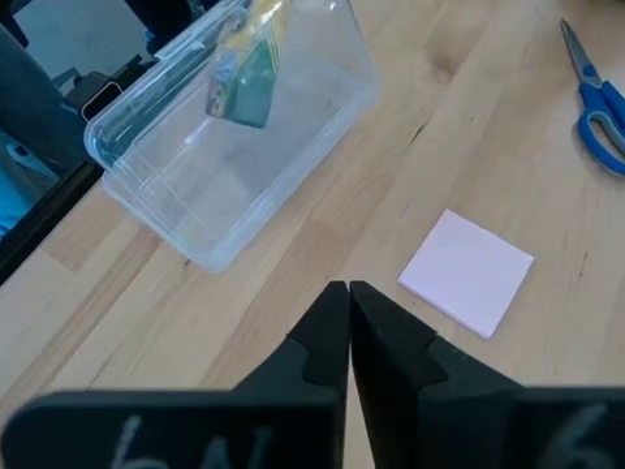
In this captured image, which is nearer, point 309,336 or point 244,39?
point 309,336

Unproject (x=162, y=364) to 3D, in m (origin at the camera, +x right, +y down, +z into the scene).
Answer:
(-0.111, 0.096, 0.312)

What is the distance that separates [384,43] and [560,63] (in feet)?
0.57

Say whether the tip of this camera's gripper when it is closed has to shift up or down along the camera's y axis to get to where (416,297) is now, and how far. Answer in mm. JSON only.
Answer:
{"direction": "down", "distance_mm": 29}

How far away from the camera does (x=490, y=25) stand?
0.45 meters

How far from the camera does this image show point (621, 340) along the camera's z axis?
302mm

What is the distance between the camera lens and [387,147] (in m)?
0.39

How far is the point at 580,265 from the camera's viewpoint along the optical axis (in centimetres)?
32.7

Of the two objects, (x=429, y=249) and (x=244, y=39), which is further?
(x=429, y=249)

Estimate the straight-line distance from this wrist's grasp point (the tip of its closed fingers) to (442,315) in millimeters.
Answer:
227

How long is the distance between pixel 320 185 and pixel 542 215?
0.18m

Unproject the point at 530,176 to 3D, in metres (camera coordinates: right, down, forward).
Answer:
(0.187, -0.050, 0.364)

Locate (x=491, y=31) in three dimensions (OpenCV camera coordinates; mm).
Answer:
(188, -213, 443)

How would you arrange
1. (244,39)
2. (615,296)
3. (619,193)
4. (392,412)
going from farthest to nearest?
(619,193) > (615,296) > (244,39) > (392,412)

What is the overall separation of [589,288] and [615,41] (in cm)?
27.8

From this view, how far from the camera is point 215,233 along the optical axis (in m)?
0.36

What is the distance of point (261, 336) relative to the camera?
317mm

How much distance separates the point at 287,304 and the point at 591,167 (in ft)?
0.94

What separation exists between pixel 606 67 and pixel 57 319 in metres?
0.55

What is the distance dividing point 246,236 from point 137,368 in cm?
13.0

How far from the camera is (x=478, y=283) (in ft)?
1.05

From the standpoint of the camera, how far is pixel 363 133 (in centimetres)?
39.4

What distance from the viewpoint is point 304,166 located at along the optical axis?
37.8cm

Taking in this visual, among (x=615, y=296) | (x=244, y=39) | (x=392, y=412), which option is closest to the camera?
(x=392, y=412)

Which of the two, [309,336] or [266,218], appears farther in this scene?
[266,218]

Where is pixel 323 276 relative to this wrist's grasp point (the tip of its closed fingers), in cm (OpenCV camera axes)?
(-0.1, 1.5, 22.6)

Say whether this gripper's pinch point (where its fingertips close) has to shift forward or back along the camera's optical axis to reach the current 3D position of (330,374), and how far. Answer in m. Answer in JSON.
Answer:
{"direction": "back", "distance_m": 0.046}
